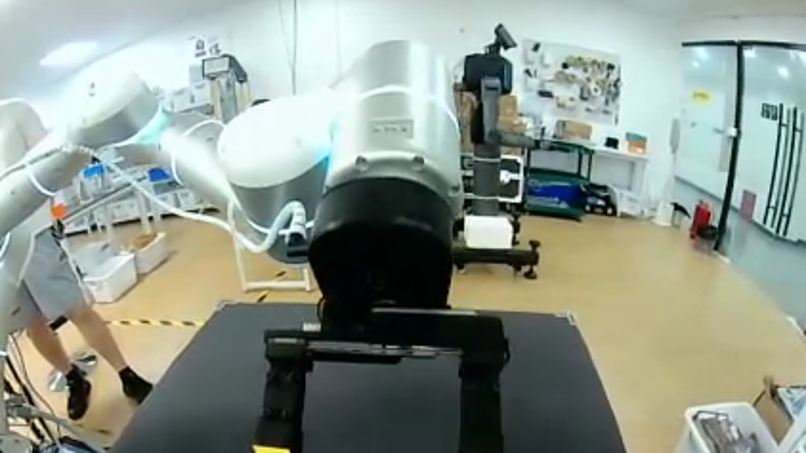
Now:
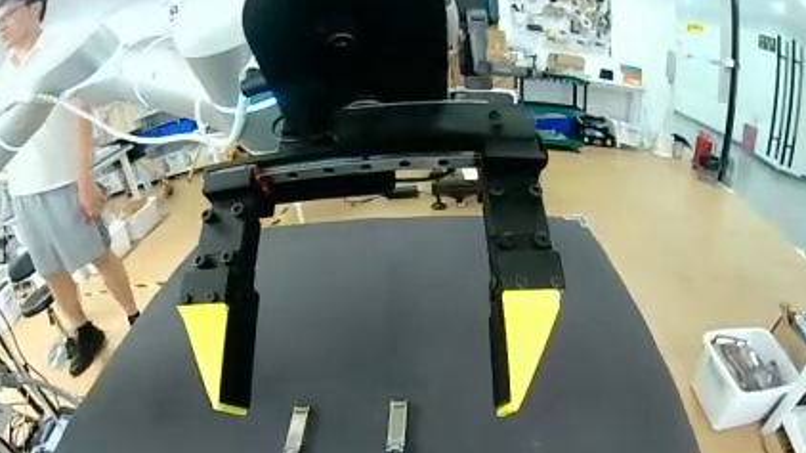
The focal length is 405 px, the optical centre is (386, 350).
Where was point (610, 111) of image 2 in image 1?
[613, 180]
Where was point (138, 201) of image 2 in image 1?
[148, 235]
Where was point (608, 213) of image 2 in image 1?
[603, 285]
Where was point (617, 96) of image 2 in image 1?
[621, 165]
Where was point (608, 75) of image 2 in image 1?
[613, 143]
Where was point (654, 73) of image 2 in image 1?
[658, 142]
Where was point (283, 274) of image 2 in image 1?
hidden
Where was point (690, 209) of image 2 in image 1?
[684, 279]
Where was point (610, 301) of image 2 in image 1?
[586, 402]
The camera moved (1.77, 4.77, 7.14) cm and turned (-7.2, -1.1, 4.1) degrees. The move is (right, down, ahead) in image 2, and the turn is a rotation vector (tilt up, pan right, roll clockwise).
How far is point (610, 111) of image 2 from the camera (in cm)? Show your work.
Match in image 1: (613, 180)
Lens distortion: too large to triangulate
Depth ≈ 284.4 cm
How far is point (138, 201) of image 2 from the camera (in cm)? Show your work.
Match in image 1: (148, 235)
Lens distortion: too large to triangulate
Depth ≈ 286.7 cm
